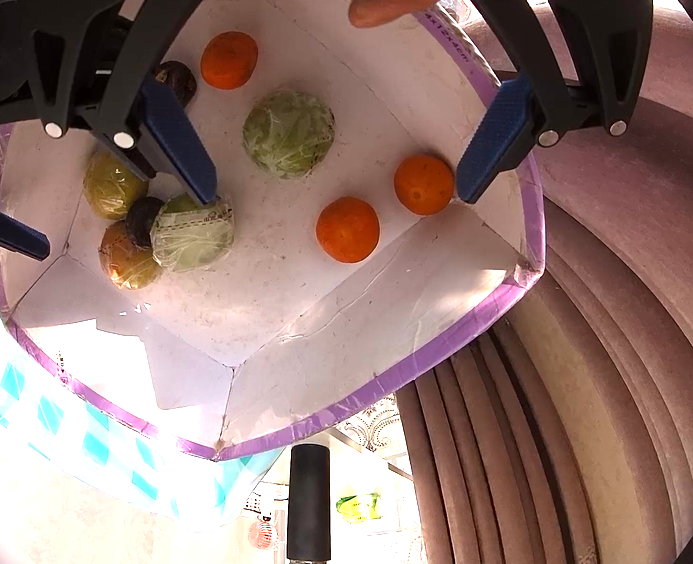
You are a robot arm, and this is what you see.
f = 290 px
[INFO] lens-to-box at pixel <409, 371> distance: 157 millimeters
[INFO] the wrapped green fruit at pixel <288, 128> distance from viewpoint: 150 millimeters
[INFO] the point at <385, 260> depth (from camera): 233 millimeters
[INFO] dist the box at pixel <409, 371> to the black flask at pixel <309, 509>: 337 millimeters
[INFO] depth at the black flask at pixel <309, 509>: 328 millimeters
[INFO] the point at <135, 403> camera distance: 200 millimeters
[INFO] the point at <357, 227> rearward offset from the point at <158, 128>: 130 millimeters
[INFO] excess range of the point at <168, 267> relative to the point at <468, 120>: 75 millimeters
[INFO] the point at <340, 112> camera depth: 175 millimeters
